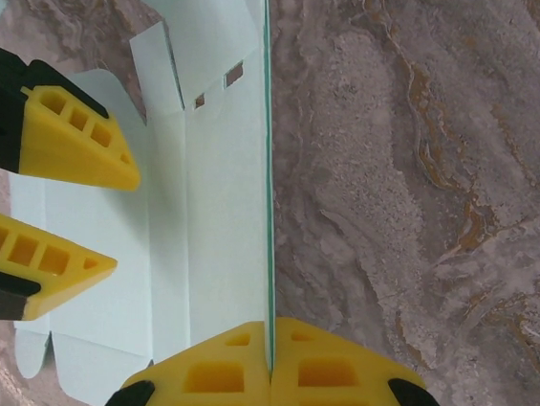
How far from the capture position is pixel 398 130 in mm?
248

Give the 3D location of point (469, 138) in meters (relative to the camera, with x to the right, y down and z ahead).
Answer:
(0.129, -0.042, 0.239)

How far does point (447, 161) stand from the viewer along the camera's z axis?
0.241 m

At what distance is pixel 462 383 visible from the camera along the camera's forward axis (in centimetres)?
23.1

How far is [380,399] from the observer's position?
0.192 ft

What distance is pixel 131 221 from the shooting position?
0.219 meters

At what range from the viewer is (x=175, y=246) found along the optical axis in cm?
19.0

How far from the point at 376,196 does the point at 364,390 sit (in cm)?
19.7

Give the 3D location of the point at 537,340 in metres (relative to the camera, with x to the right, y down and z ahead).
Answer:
(0.161, 0.082, 0.225)

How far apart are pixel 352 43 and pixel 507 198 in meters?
0.144

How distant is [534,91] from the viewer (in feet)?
0.769

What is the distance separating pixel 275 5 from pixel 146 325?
233mm

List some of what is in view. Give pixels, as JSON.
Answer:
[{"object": "held panel", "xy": [228, 187]}, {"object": "card", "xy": [218, 205]}]

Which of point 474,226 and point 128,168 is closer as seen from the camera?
point 128,168

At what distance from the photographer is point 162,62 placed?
183 mm

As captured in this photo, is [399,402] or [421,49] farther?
[421,49]

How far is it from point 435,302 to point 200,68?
197 mm

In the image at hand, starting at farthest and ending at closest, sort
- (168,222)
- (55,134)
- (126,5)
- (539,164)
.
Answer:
(126,5) > (539,164) > (168,222) > (55,134)
